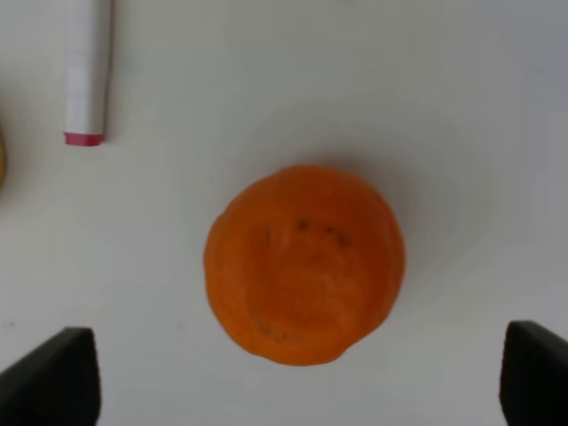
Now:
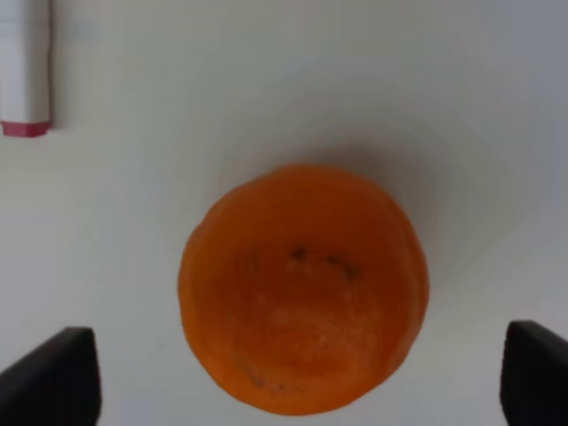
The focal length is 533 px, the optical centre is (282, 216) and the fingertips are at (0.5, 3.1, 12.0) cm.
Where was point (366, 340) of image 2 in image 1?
[353, 297]
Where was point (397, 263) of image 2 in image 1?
[380, 237]
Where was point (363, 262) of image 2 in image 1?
[352, 233]
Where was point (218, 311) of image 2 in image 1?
[236, 274]
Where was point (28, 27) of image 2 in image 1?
[93, 57]
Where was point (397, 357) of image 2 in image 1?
[379, 314]
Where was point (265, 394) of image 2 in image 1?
[272, 341]
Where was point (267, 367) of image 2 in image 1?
[274, 319]
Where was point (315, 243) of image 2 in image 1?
[315, 218]
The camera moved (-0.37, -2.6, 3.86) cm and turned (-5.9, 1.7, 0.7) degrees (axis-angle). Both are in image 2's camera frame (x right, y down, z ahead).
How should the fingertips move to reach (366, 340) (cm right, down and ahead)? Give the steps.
In image 1: (353, 297)
Lens distortion: small
With the camera's turn undone = (353, 297) rotated by (5.9, -1.7, -0.7) degrees = (337, 241)
Disparity in y = 241 - 340 = -99 px
Pixels from centre = 241 - 216 = 25 px
Depth = (focal length · move down - pixels from centre · move ahead) / disparity = (533 · (-2.6) - 25 · 3.86) / (-99) = (-1385.8 - 96.5) / (-99) = -1482.3 / (-99) = 15.0 cm
Right of the camera = (x - centre x) · depth / focal length = (366 - 282) · 15.0 / 533 = 2.4 cm
Down from the camera = (y - centre y) · depth / focal length = (340 - 216) · 15.0 / 533 = 3.5 cm
Offset = (right, down, depth) - fingertips = (2.4, 3.5, 15.0) - (0.5, 3.1, 12.0) = (1.9, 0.4, 3.0) cm
Between the fingers? no
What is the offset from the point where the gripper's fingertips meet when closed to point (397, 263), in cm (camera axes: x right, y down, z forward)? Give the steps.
In image 1: (380, 237)
Lens distortion: small
With the camera's turn undone = (380, 237) rotated by (5.9, -1.7, -0.7) degrees = (364, 181)
Disparity in y = 181 - 263 = -82 px
Pixels from centre = 181 - 216 = -35 px
Depth = (focal length · move down - pixels from centre · move ahead) / disparity = (533 · (-2.6) - (-35) · 3.86) / (-82) = (-1385.8 - (-135.1)) / (-82) = -1250.7 / (-82) = 15.3 cm
Right of the camera = (x - centre x) · depth / focal length = (397 - 282) · 15.3 / 533 = 3.3 cm
Down from the camera = (y - centre y) · depth / focal length = (263 - 216) · 15.3 / 533 = 1.3 cm
Offset = (right, down, depth) - fingertips = (3.3, 1.3, 15.3) - (0.5, 3.1, 12.0) = (2.8, -1.8, 3.3) cm
Between the fingers? no
